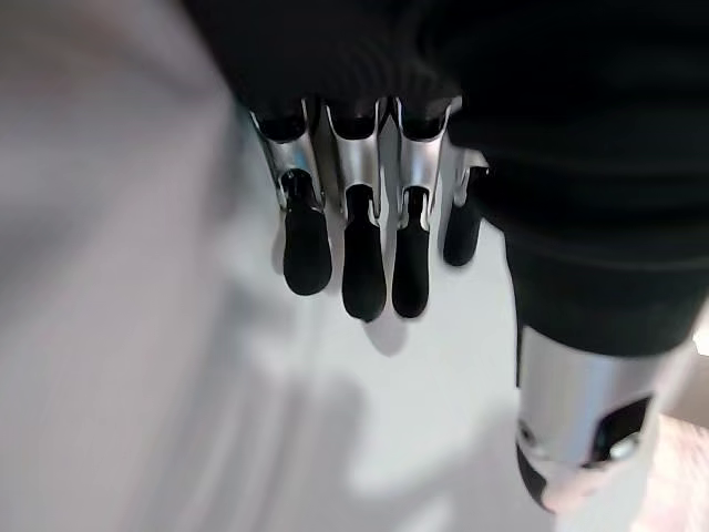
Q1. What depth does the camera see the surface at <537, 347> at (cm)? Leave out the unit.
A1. 6.9

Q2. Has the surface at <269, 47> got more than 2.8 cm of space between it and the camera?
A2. yes

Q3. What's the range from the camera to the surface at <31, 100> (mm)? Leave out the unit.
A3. 68

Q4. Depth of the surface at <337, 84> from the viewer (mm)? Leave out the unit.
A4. 74

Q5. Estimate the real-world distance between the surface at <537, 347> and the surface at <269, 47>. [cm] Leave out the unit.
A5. 8.0

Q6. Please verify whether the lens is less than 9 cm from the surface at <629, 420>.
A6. yes

